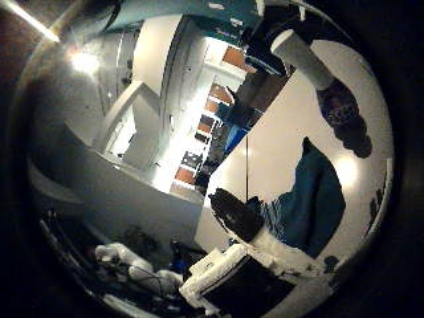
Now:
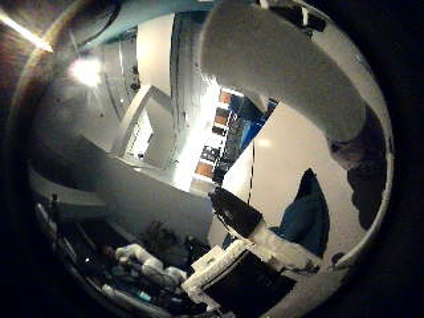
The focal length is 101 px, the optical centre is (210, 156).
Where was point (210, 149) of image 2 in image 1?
[191, 155]
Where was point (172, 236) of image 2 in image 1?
[152, 241]
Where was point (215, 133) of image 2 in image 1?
[197, 139]
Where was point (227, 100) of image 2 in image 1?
[212, 108]
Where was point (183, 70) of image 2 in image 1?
[176, 72]
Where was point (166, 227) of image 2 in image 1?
[145, 231]
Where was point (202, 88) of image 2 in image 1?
[190, 93]
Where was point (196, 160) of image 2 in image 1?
[177, 165]
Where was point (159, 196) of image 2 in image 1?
[139, 198]
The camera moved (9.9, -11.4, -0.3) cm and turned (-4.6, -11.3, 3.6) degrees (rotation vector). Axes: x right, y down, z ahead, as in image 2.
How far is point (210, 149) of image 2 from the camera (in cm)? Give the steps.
In image 1: (191, 155)
Lens distortion: small
Without the rotation = (191, 155) rotated by (4.6, 11.3, -3.6) degrees = (211, 147)
Disparity in y = 147 - 149 = -2 px, too small to triangulate
Depth ~ 567.6 cm
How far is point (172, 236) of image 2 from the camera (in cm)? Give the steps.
In image 1: (152, 241)
Lens distortion: too large to triangulate
Depth ~ 184.3 cm
